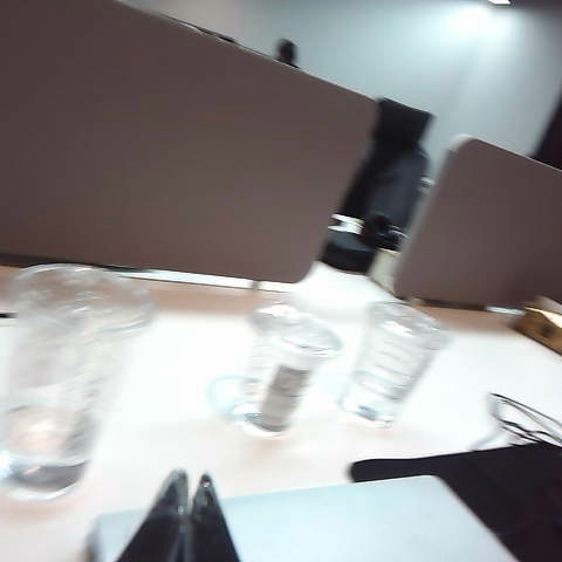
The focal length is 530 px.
Moving straight along its axis, the tool tip reaches the level of the coffee cup seen at <283, 371> after 32.5 cm.
To be in line with the coffee cup seen at <283, 371>, the fingertips should slide 4.3 cm to the right.
